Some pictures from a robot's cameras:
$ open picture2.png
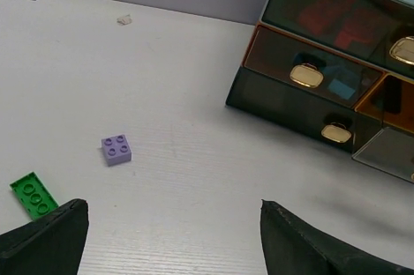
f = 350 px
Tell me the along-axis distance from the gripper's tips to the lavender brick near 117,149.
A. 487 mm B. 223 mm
B.
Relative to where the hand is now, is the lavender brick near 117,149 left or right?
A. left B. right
A.
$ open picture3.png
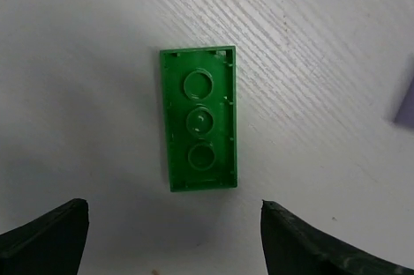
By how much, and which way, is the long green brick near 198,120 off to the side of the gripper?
right 12 mm
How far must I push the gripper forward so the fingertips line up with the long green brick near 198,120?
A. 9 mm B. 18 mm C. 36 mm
C.
